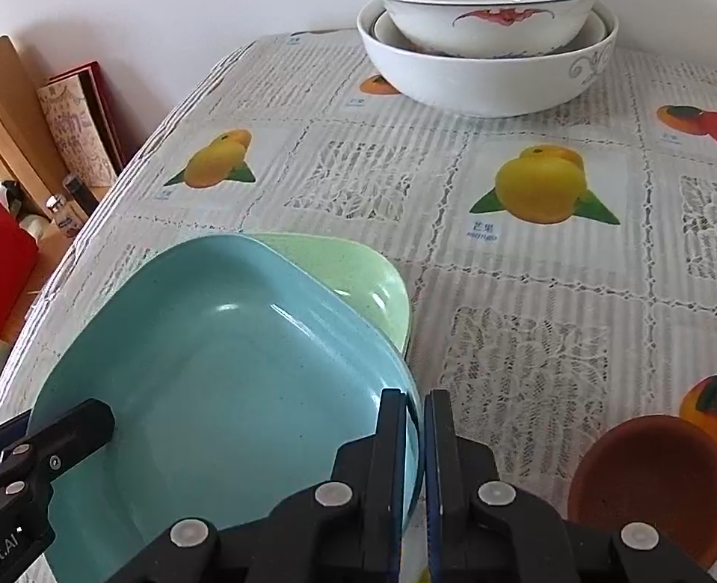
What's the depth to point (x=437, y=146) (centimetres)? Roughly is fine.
30 centimetres
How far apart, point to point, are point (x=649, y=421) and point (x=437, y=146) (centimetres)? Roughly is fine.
22 centimetres
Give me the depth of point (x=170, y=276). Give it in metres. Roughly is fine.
0.18 metres
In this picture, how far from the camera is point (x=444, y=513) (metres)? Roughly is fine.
0.07 metres
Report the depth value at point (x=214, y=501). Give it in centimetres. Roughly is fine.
15 centimetres
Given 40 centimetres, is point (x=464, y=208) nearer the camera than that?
yes
